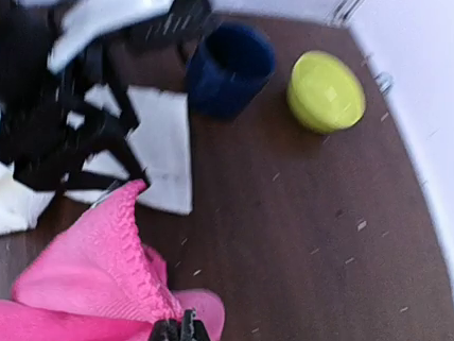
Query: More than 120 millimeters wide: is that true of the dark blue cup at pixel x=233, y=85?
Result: no
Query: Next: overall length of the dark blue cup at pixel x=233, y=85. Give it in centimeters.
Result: around 11.6 centimeters
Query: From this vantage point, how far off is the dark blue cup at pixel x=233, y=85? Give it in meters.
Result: 0.368 meters, roughly.
